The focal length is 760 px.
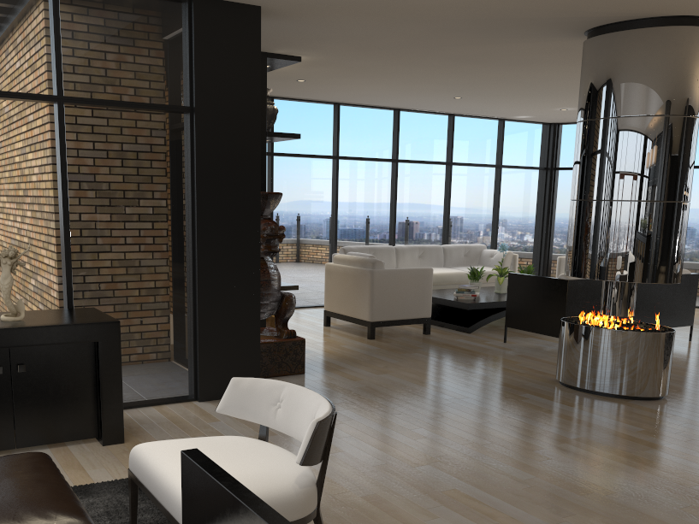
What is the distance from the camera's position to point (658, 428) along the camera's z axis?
16.4 ft

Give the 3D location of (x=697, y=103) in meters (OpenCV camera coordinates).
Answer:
(2.45, -1.11, 5.59)

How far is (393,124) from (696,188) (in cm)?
453

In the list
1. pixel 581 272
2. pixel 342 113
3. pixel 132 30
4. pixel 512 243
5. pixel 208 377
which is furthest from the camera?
pixel 512 243

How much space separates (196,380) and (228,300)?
626mm

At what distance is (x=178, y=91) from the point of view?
17.1 feet

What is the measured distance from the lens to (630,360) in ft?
18.7

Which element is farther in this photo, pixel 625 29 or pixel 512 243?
pixel 512 243

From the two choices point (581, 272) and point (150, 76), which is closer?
point (150, 76)

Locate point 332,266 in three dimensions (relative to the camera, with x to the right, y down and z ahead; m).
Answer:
(-0.20, 0.05, 8.65)

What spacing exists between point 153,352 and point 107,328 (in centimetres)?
99

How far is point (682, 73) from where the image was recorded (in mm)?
5528

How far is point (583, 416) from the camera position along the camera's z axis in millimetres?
5235

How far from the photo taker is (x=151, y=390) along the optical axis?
17.2 feet

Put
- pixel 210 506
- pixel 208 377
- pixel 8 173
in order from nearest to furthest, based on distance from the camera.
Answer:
pixel 210 506
pixel 8 173
pixel 208 377

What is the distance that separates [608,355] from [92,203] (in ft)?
12.8

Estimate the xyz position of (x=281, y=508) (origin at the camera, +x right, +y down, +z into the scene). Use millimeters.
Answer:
(-240, 875, 2605)

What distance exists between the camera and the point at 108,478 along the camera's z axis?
3791 mm

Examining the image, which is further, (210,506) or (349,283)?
(349,283)

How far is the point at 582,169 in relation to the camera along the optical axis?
5.96 meters

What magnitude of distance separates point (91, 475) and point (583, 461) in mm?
2743

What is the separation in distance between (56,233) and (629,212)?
401cm

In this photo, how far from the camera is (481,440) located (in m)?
4.62
